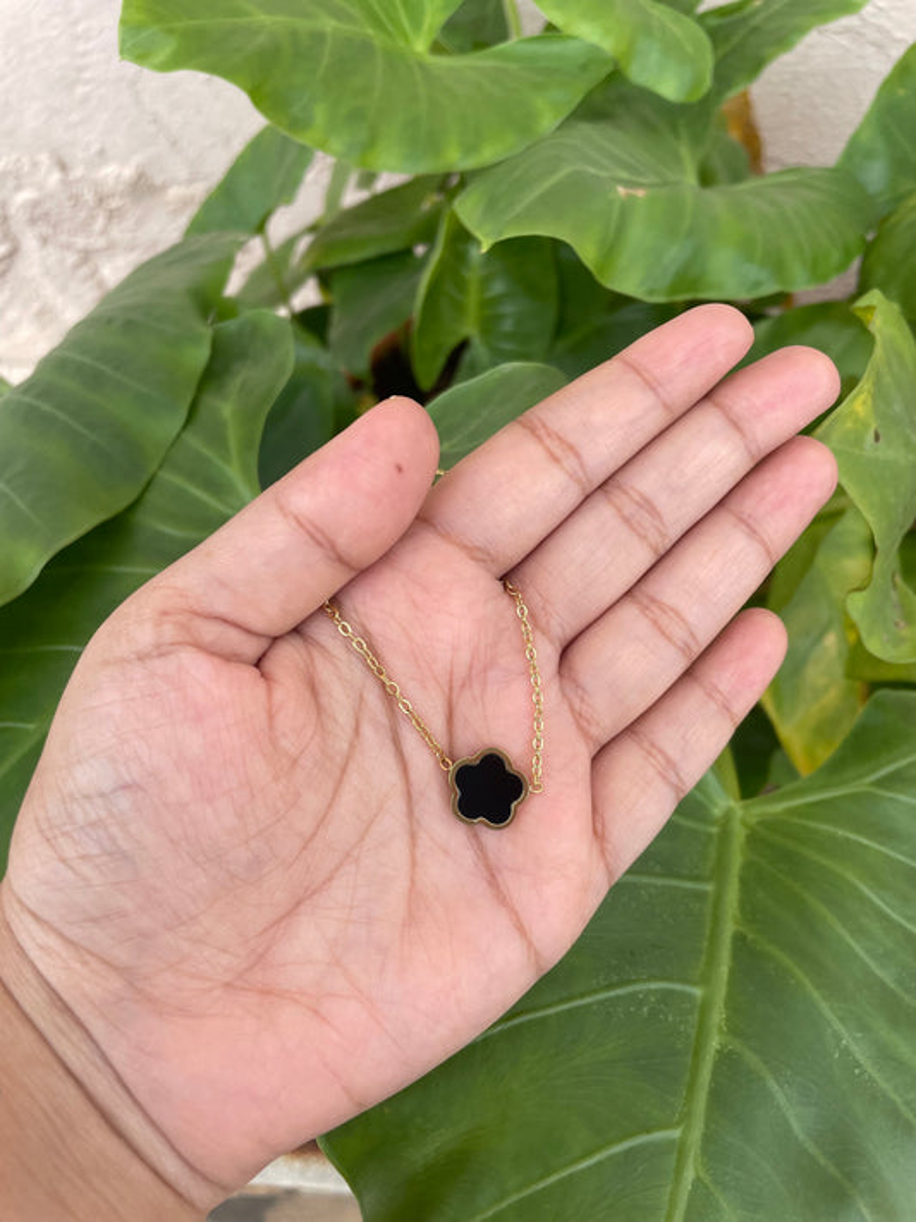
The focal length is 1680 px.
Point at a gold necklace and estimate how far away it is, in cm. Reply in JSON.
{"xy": [488, 765], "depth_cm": 29.2}
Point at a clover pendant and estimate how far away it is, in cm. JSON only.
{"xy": [487, 788], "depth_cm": 29.1}
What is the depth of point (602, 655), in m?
0.31
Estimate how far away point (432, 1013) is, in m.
0.28
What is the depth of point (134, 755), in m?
0.27
